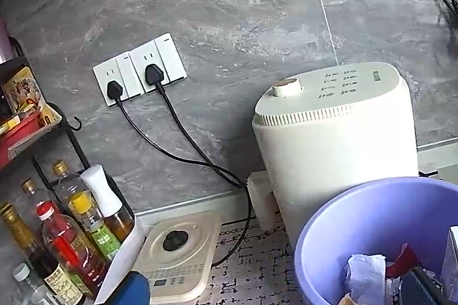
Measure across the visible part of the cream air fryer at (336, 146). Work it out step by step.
Real size ≈ 18.8 cm
Edges: (266, 169), (413, 122)
Size in pixels = √((413 − 266)² + (169 − 122)²) = 154 px
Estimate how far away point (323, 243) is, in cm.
32.8
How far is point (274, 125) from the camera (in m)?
0.353
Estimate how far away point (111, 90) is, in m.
0.526
